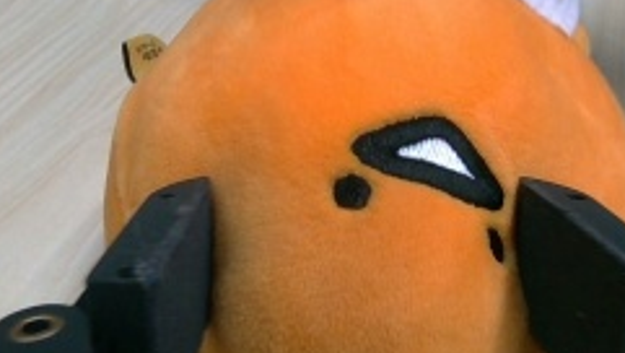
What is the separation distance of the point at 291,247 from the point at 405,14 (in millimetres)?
44

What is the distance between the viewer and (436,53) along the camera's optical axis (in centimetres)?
9.3

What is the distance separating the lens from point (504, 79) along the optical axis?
0.09 meters

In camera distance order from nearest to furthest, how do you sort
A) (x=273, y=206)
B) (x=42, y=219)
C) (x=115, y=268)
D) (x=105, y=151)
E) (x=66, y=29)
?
(x=115, y=268)
(x=273, y=206)
(x=42, y=219)
(x=105, y=151)
(x=66, y=29)

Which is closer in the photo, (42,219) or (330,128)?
(330,128)

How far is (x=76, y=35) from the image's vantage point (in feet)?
0.85

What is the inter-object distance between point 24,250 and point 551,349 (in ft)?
0.52

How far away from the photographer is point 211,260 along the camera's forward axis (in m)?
0.09

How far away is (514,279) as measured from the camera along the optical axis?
0.291 ft

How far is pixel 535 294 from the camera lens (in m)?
0.09

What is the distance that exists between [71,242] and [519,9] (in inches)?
5.92

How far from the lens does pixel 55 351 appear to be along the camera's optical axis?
2.29 inches

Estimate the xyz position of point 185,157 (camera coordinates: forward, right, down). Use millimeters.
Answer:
(93, -21, -3)

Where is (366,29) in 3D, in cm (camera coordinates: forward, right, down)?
(9.4, 0.9, -2.4)

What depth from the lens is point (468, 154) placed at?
90 millimetres

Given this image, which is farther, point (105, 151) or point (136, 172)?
point (105, 151)

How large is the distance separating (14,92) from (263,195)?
0.607ft

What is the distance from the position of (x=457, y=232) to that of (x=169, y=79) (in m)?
0.06

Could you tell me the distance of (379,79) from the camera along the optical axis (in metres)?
0.09

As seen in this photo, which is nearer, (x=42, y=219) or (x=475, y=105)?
(x=475, y=105)

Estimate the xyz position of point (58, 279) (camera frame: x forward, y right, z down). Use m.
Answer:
(0.173, -0.078, 0.032)

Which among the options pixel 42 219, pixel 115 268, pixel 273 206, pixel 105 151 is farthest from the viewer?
pixel 105 151
